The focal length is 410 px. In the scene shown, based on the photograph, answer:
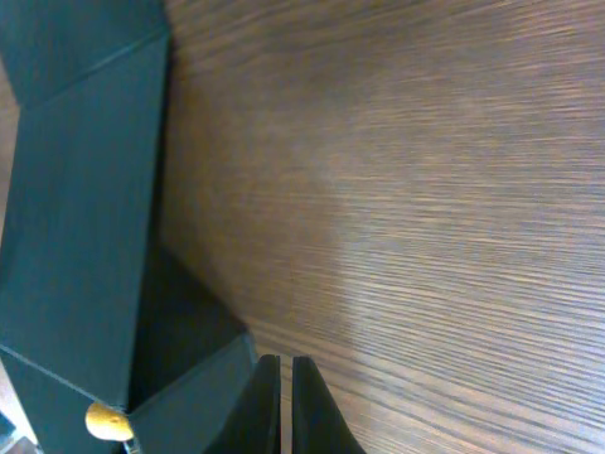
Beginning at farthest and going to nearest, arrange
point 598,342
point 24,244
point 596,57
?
1. point 24,244
2. point 598,342
3. point 596,57

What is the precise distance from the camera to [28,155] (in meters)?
0.294

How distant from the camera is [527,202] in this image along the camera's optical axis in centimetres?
13.4

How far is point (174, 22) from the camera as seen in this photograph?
0.642 feet

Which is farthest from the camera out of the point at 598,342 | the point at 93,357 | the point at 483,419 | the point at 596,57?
the point at 93,357

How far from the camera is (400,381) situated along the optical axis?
0.188 metres

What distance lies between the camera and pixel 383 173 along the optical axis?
0.160m

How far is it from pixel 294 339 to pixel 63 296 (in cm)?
13.4

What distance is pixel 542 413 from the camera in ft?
0.506

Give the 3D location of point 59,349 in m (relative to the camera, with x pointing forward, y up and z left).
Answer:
(0.219, -0.068, 0.134)

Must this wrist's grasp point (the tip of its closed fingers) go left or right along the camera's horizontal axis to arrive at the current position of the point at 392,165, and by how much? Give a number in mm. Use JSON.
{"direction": "right", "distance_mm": 38}

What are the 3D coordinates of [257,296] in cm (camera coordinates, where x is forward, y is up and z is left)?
(22.6, -3.9, 2.5)

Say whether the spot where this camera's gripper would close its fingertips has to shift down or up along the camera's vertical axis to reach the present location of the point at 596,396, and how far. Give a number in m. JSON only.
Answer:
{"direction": "down", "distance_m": 0.023}

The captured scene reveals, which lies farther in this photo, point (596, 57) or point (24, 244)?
point (24, 244)

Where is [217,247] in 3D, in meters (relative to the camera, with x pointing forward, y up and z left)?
(0.232, -0.012, 0.049)

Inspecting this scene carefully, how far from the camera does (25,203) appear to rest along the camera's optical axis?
0.284m

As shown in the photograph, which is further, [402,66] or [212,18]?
[212,18]

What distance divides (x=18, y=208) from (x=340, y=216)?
0.253 meters

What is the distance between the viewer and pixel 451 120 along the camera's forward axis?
0.139 metres

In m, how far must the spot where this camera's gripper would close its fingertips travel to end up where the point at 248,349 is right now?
0.151

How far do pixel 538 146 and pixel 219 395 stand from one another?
0.193 meters

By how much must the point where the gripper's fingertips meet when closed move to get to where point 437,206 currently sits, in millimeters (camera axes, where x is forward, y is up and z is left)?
(57, 42, -53)

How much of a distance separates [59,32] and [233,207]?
0.557 feet

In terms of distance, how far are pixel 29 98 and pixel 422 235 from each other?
1.022 ft

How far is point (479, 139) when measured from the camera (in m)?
0.136

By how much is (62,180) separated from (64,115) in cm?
4.7

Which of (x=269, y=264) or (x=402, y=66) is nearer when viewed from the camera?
(x=402, y=66)
